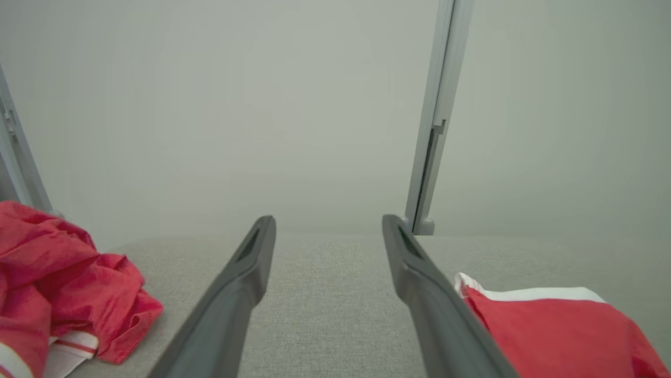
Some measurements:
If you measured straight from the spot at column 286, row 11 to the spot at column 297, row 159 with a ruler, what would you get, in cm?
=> 31.2cm
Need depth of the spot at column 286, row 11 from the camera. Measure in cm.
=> 56.2cm
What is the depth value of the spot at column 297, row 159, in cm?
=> 67.9cm
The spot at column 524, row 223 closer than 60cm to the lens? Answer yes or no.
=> No
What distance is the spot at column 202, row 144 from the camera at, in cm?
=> 65.6cm
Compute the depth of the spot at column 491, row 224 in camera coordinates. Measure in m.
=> 0.762m
